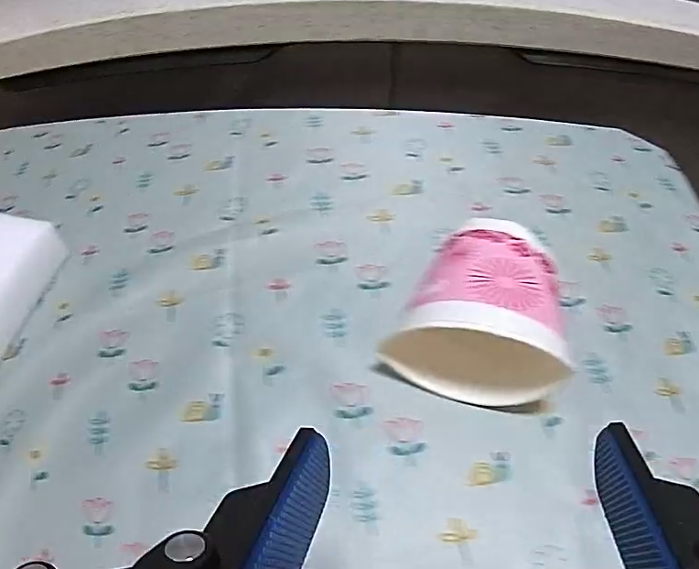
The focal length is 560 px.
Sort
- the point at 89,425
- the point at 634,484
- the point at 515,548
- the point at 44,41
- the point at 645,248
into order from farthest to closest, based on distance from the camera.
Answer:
the point at 44,41, the point at 645,248, the point at 89,425, the point at 515,548, the point at 634,484

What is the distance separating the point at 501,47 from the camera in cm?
46.7

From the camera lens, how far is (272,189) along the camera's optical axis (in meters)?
0.371

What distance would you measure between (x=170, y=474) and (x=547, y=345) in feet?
0.588

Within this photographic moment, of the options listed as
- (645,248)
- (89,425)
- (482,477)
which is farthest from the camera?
(645,248)

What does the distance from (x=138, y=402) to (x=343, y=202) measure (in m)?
0.177

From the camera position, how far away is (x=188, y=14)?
43.5 cm

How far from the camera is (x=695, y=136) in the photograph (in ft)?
1.760

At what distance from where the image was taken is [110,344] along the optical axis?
0.292m

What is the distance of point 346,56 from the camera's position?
479 mm

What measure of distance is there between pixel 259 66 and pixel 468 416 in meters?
0.369

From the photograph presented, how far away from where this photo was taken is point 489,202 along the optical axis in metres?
0.355

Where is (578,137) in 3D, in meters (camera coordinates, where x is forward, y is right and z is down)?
(0.408, 0.177, -0.117)

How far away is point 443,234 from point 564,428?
141 millimetres

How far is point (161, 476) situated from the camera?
0.792ft

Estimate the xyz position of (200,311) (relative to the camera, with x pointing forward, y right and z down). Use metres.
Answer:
(0.305, -0.083, 0.014)

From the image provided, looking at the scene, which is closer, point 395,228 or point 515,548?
point 515,548

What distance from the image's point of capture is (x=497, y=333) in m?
0.227

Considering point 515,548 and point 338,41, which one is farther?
point 338,41

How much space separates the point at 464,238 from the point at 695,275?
0.535 feet

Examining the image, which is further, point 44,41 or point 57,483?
point 44,41

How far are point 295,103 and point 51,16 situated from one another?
27.3cm

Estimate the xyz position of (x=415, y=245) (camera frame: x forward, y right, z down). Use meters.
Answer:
(0.331, 0.039, -0.023)
